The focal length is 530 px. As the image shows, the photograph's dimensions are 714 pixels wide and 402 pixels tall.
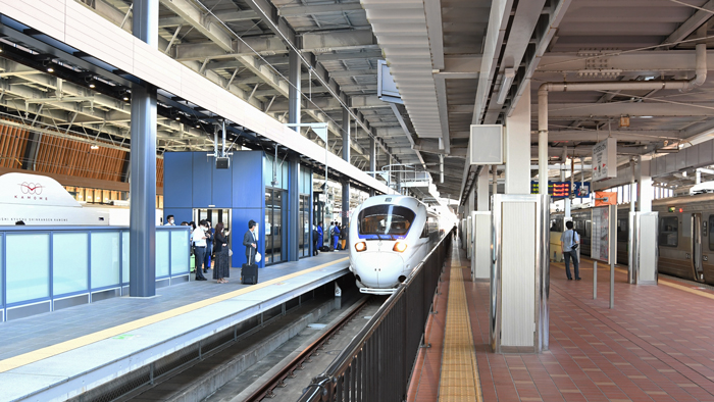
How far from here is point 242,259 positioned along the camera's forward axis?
53.6 ft

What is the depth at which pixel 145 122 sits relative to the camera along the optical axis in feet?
33.1

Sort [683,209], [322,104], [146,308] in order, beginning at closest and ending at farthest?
[146,308] < [683,209] < [322,104]

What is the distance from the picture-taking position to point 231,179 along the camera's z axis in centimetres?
1616

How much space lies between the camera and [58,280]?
877cm

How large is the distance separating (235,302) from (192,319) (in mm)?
1661

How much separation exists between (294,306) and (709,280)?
10.9m

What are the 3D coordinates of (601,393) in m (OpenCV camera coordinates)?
(2.31, 1.82, 4.97)

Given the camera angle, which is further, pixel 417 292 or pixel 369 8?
pixel 417 292

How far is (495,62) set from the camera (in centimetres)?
511

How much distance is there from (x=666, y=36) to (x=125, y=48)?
781cm

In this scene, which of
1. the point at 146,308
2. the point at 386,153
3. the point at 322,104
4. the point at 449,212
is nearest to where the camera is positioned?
the point at 146,308

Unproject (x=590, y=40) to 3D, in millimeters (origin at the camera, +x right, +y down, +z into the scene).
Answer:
(2871, -1979, 6473)

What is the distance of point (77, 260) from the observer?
9.17 metres

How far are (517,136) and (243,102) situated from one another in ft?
27.0

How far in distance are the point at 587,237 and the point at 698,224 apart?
10.2 meters

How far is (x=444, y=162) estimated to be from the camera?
1053 inches

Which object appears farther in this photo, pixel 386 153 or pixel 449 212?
pixel 449 212

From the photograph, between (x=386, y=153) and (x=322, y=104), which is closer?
(x=322, y=104)

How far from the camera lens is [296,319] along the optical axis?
12.5 m

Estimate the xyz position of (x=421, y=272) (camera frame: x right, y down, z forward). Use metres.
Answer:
(0.81, 0.90, 6.58)

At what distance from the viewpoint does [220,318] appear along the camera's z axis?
7.90m

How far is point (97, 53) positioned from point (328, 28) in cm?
1043
